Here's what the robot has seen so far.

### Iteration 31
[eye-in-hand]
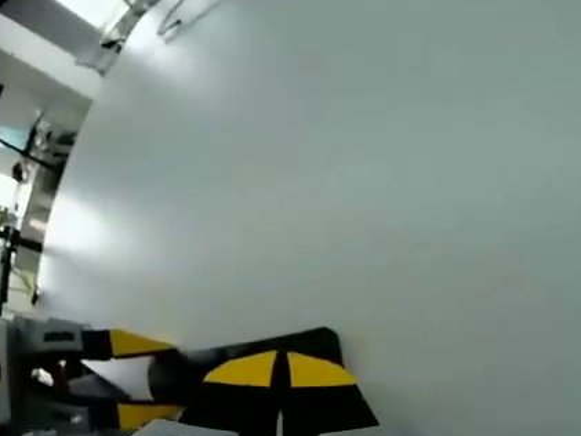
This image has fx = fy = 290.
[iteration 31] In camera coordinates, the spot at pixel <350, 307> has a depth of 13.7 cm.

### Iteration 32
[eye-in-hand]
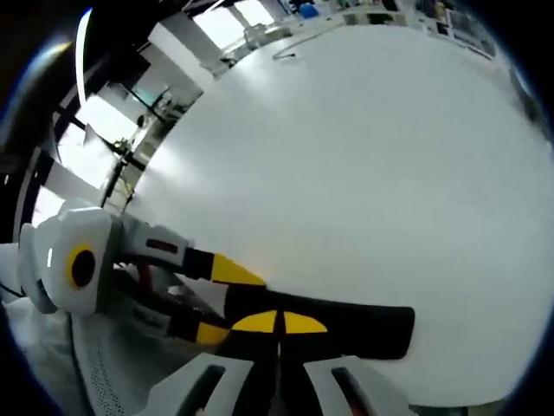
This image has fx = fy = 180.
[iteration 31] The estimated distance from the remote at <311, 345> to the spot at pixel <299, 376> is 3.5 cm.
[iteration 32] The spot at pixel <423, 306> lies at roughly 8.9 cm from the camera.
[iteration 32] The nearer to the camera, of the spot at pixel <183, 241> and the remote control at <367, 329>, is the remote control at <367, 329>.
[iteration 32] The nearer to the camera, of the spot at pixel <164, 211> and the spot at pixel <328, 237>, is the spot at pixel <328, 237>.
